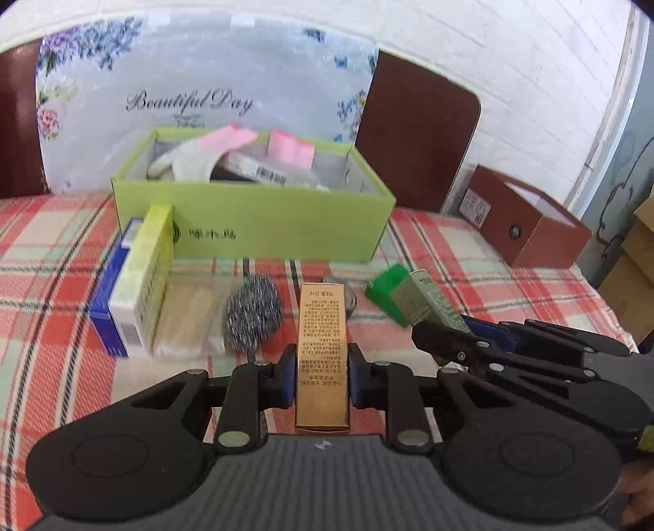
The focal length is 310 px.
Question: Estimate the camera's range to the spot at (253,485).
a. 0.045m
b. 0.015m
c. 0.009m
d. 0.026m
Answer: a

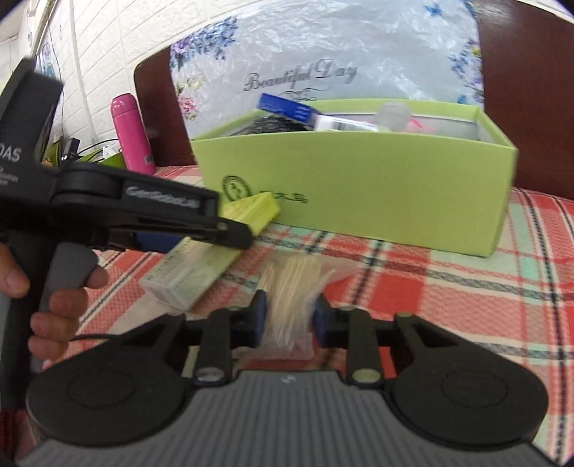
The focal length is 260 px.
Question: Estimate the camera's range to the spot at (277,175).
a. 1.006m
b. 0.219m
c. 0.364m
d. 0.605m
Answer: b

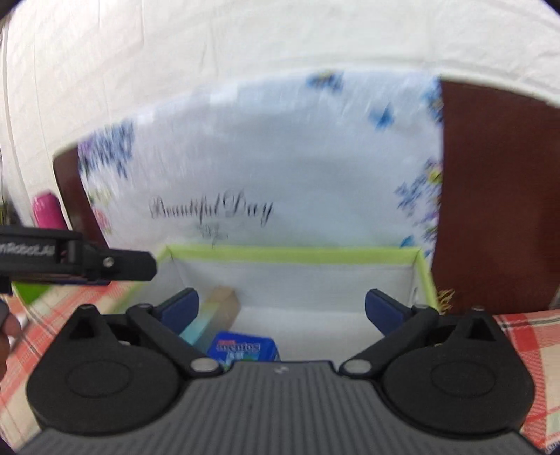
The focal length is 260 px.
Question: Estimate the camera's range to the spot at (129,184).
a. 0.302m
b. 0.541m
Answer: a

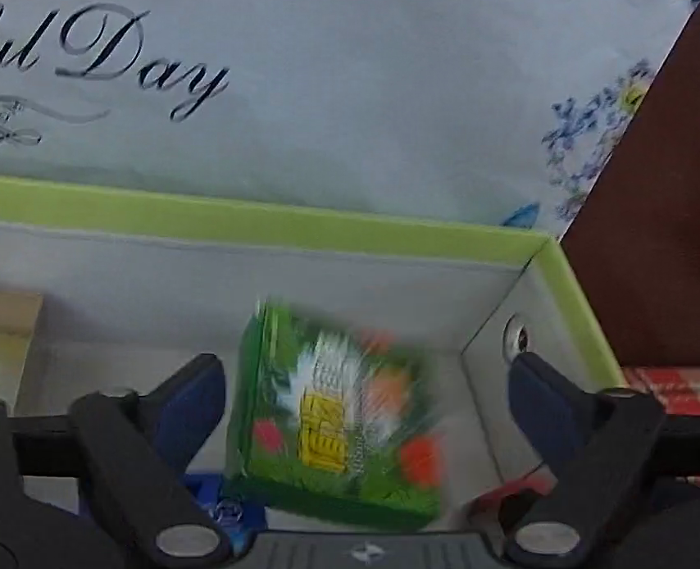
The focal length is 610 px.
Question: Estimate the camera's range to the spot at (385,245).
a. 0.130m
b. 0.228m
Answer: b

